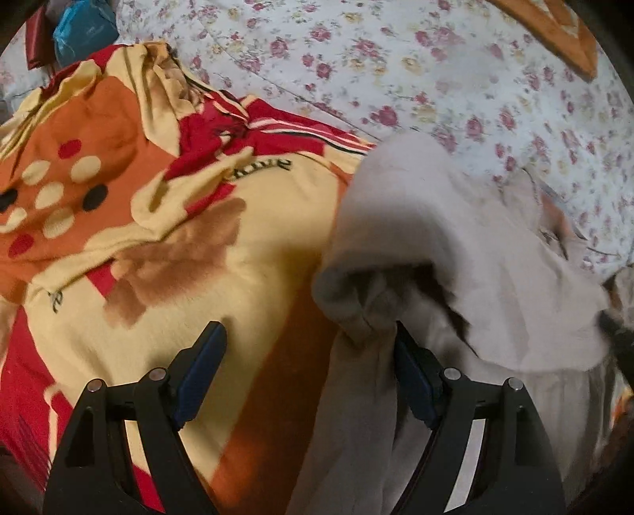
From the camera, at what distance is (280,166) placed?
20.0cm

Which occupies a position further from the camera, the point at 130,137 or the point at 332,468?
the point at 130,137

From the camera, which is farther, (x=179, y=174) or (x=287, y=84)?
(x=287, y=84)

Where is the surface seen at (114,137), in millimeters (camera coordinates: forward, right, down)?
(184, -213, -136)

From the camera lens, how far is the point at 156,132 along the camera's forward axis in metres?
0.211

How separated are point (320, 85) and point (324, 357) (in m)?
0.284

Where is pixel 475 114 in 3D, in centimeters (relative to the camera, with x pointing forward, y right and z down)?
(20.0, 20.4, -17.3)

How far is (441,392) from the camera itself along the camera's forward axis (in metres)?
0.063

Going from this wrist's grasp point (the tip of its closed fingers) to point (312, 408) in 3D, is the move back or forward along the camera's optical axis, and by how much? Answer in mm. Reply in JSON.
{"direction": "back", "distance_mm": 28}

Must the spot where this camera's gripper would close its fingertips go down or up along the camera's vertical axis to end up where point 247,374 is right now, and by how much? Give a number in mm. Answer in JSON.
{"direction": "down", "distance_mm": 22}

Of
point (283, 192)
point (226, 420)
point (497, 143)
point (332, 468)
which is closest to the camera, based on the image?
point (332, 468)

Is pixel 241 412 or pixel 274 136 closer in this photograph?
pixel 241 412

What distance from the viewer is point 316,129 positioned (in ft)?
0.867

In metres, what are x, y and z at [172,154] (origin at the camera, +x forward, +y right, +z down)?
(0.216, -0.141, -0.111)

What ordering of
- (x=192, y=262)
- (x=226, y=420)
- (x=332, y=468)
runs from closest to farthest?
(x=332, y=468), (x=226, y=420), (x=192, y=262)

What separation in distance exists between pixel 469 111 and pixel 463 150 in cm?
5.2

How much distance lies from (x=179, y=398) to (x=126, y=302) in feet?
0.327

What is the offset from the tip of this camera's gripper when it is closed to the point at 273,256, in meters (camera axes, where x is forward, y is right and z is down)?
(0.011, -0.018, -0.036)

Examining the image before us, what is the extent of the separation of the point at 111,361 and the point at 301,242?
5.33 inches

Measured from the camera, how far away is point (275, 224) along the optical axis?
156mm

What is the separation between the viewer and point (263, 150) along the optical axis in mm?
237

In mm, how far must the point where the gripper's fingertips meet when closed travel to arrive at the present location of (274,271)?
34

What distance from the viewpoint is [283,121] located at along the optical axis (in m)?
0.264

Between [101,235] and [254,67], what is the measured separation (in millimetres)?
266

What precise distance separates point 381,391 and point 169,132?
0.304 meters

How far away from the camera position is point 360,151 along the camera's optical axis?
0.832 feet

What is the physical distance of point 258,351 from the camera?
0.380ft
